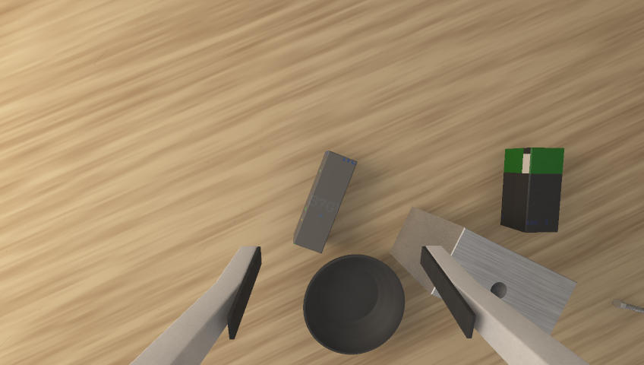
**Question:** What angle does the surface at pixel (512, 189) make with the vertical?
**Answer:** Around 0°.

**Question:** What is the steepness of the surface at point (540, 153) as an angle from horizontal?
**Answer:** Around 0°.

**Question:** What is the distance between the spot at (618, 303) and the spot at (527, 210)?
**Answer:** Around 6.2 in.

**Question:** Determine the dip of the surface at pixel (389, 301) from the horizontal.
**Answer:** Around 44°.

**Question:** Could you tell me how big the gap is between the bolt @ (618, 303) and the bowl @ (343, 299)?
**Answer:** Around 8.8 in.

